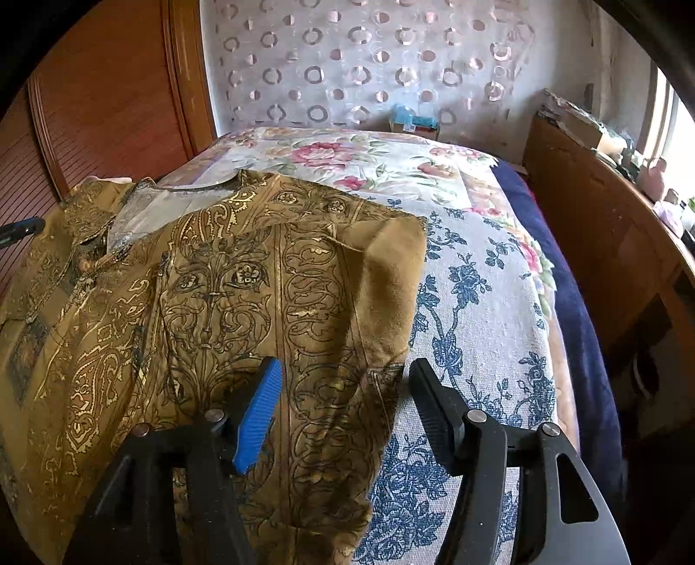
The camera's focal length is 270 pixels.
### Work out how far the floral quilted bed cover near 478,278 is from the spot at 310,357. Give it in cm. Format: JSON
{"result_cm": 12.4}

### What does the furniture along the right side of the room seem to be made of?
It seems to be made of brown wood.

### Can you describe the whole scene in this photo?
A brown and gold patterned garment is spread out on a bed with floral covers, with dark gripper jaws in the foreground. There is brown wooden furniture on both sides, and a pale curtain with ring shapes hangs at the back.

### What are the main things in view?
Patterned garment, bed, floral covers, wooden furniture, curtain, cluttered surface, gripper jaws

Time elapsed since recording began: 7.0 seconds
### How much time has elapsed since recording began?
7.0 seconds have elapsed since recording began.

